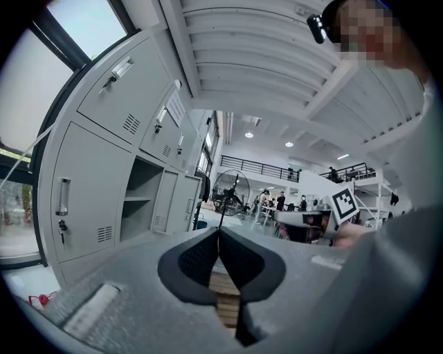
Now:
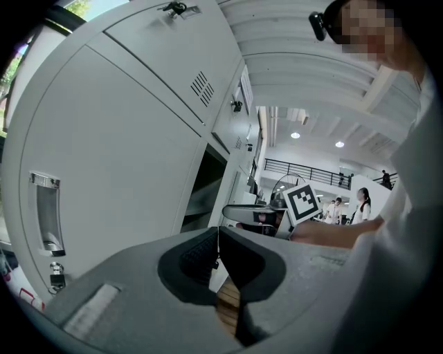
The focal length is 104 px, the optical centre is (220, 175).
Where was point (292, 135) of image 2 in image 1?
[246, 135]
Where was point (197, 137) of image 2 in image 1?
[128, 153]
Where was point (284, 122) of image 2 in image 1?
[239, 122]
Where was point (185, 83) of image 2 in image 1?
[119, 125]
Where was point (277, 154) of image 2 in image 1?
[233, 151]
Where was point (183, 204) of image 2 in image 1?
[122, 191]
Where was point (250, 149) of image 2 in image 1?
[179, 153]
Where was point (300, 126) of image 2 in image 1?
[253, 127]
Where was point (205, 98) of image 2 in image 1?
[133, 129]
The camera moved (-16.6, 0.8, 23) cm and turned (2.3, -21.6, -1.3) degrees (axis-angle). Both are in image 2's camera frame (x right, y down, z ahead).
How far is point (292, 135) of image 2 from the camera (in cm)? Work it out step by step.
In image 1: (246, 135)
Lens distortion: too large to triangulate
Estimated depth ~ 461.1 cm
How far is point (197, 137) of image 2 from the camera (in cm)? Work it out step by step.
In image 1: (128, 153)
Lens distortion: too large to triangulate
Estimated depth ~ 22.9 cm
